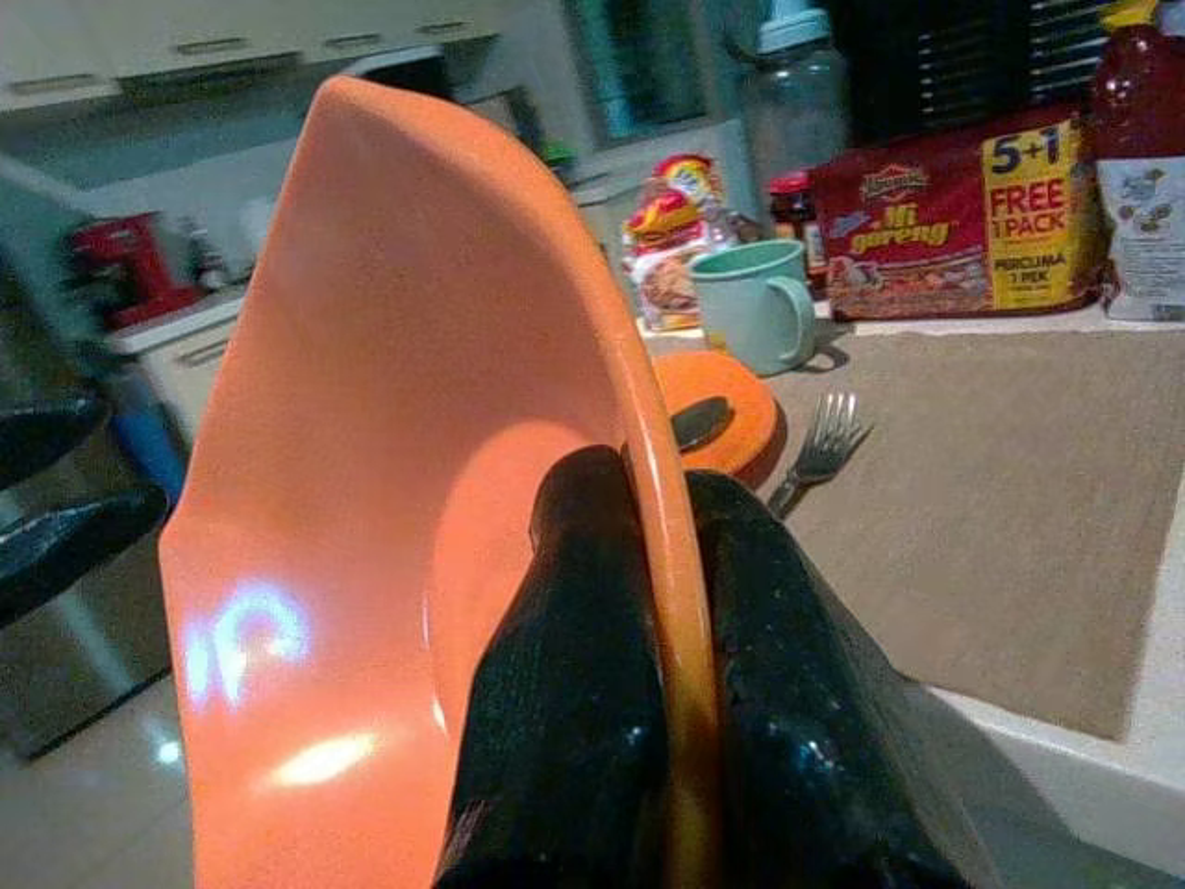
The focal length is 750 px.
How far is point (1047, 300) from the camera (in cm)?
49.0
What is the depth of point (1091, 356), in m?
0.426
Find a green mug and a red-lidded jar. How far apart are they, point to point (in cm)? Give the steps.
Green mug: at (754, 297), depth ≈ 50.5 cm
Red-lidded jar: at (791, 208), depth ≈ 63.8 cm
Gap across the image ≈ 11.7 cm
Depth gap = 63.8 - 50.5 = 13.3 cm
Distance = √(gap across the image² + depth gap²) = √(11.7² + 13.3²) = 17.7 cm
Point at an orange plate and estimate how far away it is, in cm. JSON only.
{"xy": [360, 371], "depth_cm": 18.2}
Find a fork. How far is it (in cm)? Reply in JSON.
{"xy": [837, 434], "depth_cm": 42.7}
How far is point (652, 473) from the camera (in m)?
0.071
